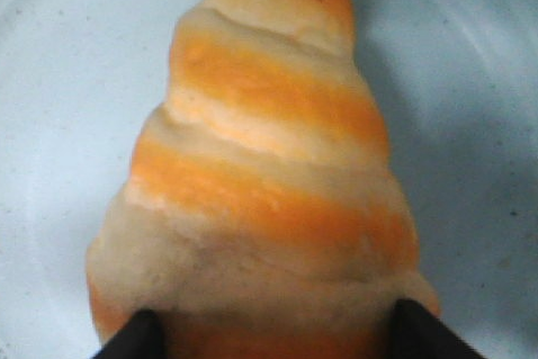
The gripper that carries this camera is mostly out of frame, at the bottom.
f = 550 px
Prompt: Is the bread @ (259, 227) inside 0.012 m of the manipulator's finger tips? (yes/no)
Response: No.

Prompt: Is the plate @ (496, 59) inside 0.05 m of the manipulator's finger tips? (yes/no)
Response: No.

